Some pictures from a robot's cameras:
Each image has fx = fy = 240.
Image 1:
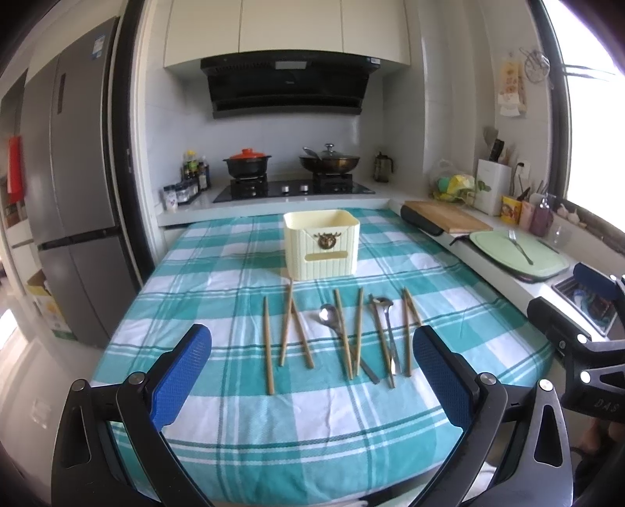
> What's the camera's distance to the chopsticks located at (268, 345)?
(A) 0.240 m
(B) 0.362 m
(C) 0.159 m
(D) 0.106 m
B
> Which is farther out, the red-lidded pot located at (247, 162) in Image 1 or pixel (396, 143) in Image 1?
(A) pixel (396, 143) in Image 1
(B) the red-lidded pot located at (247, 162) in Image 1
A
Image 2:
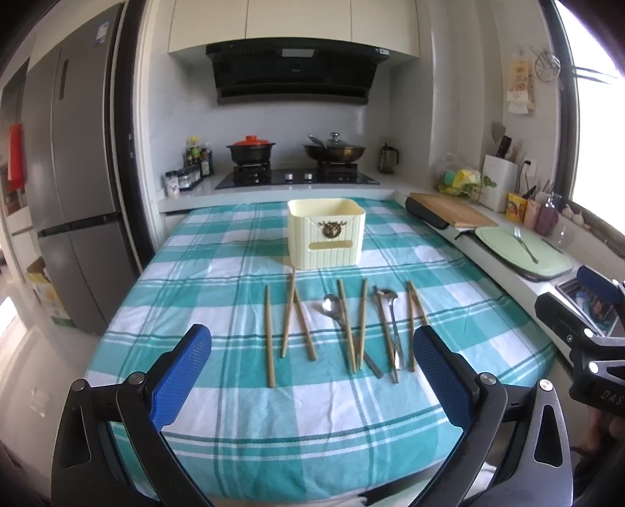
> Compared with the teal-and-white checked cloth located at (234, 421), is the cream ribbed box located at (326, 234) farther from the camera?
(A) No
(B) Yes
B
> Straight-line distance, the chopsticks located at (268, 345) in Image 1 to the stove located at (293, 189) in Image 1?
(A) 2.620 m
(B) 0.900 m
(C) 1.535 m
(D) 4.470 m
B
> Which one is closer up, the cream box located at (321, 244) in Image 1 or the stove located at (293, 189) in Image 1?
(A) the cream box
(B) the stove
A
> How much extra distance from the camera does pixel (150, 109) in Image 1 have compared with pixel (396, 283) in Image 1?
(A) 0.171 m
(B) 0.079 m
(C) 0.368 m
A
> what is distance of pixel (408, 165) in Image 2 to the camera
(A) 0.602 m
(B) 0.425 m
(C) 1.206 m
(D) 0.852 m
C
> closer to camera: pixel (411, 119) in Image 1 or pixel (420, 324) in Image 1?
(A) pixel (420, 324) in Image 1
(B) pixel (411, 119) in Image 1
A
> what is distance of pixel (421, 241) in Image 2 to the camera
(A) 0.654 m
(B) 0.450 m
A
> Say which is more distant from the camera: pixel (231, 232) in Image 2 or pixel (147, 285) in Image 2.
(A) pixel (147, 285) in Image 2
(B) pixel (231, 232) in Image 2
B
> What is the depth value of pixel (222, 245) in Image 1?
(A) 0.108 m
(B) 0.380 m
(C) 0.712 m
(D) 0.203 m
C
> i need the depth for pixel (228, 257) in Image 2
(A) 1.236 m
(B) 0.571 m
B
